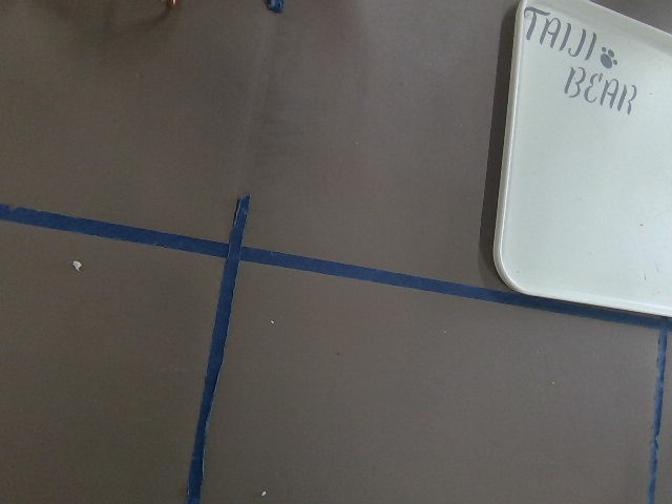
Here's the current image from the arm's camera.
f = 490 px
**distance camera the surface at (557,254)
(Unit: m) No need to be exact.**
0.41 metres

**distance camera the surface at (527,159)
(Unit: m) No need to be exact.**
0.41 metres

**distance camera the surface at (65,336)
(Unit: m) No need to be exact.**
0.30 metres

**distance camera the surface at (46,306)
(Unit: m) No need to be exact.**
0.29 metres

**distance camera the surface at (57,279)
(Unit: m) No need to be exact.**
0.30 metres

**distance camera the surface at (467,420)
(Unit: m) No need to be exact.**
0.38 metres

